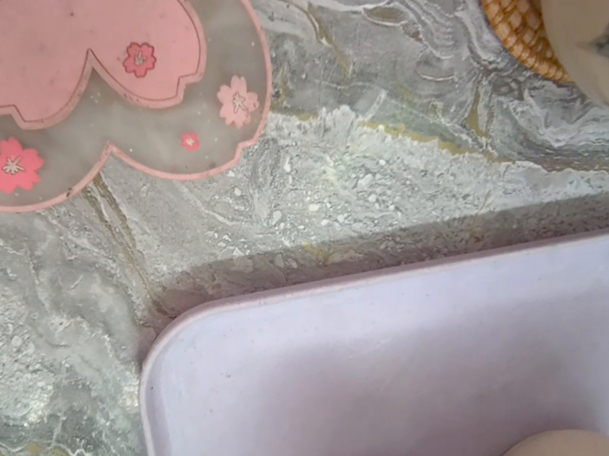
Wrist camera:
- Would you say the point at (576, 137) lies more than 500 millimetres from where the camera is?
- no
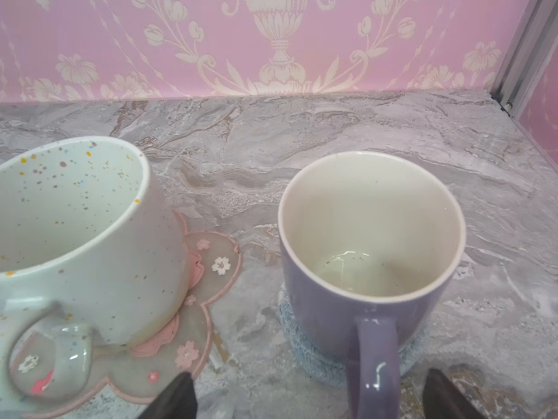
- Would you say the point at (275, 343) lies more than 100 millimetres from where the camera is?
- yes
